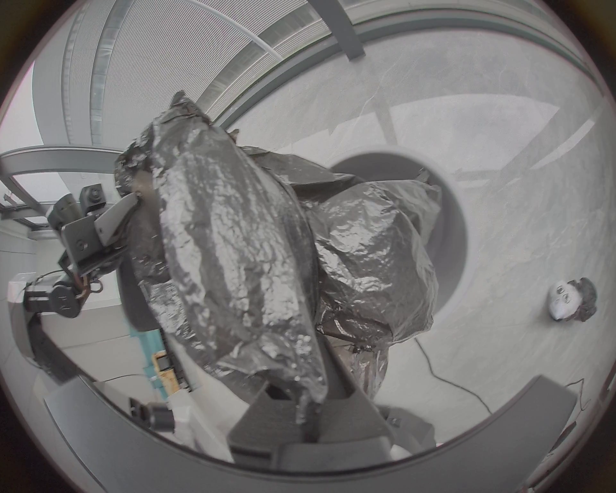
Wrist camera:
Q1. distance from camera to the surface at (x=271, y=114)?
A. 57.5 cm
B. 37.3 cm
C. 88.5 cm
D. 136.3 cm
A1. A

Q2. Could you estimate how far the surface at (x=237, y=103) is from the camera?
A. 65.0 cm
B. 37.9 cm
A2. A

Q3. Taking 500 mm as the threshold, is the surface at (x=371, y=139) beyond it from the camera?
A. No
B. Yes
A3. A

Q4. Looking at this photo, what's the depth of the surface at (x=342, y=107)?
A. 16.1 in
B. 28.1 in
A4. A

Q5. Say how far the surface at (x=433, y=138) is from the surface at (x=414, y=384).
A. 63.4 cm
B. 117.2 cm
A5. A

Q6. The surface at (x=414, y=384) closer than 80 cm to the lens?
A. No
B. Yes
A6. B

